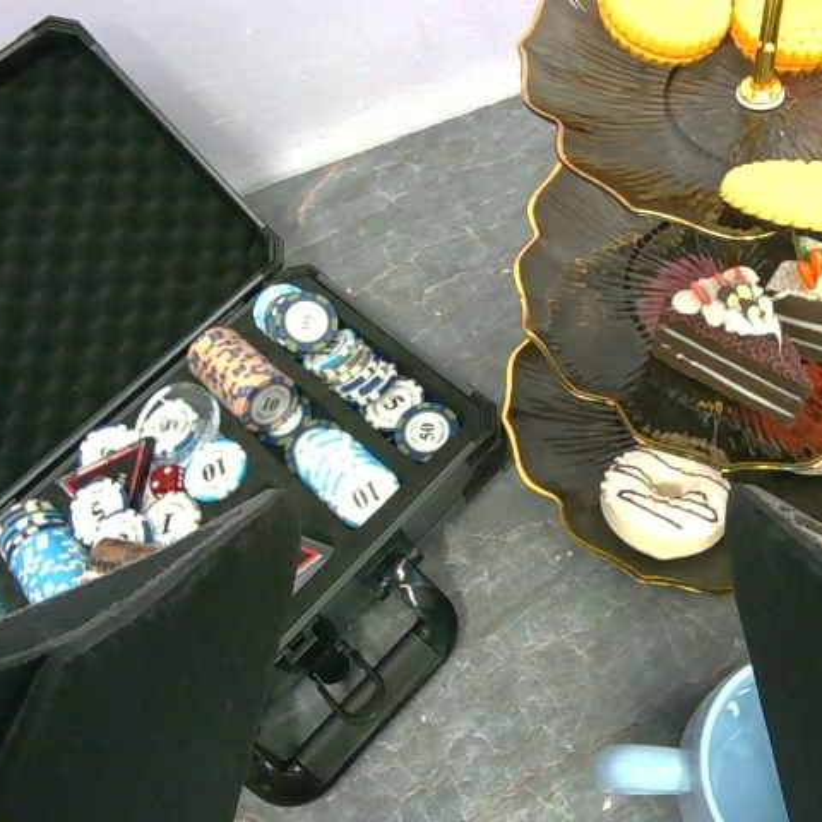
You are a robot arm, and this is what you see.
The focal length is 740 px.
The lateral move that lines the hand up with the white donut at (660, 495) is 7.7 centimeters right.
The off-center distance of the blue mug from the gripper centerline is 10.3 centimeters right.
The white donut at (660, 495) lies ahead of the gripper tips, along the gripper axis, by 13.2 centimeters.
